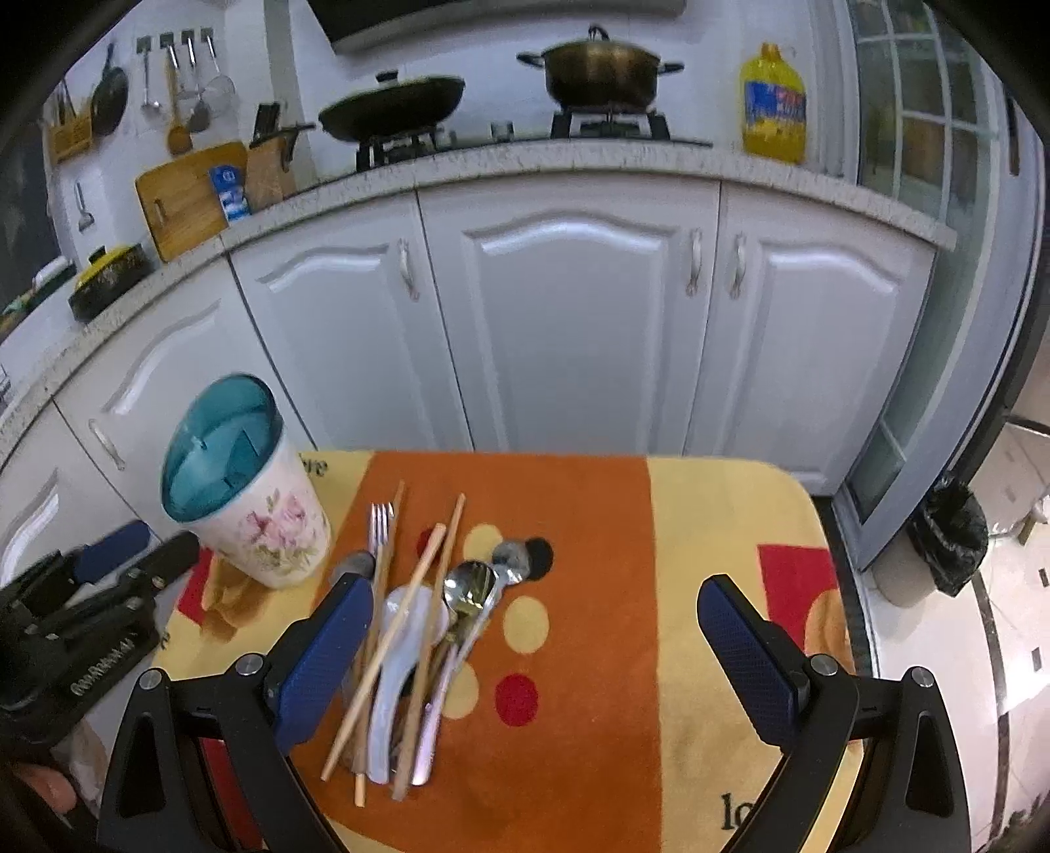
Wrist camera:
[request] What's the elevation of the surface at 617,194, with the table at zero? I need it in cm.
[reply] 17.5 cm
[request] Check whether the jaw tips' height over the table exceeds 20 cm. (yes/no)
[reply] No
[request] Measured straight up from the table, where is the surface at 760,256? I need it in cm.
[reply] 10.0 cm
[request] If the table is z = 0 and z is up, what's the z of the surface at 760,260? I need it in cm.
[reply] 9.3 cm
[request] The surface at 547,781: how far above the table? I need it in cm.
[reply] 0.0 cm
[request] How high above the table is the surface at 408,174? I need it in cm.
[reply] 23.9 cm
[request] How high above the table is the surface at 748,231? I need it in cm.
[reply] 13.6 cm
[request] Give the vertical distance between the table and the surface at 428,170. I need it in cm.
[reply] 23.9 cm
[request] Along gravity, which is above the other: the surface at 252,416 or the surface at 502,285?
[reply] The surface at 252,416
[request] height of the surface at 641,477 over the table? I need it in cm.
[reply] 0.0 cm
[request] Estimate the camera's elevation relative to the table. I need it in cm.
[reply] 25.6 cm
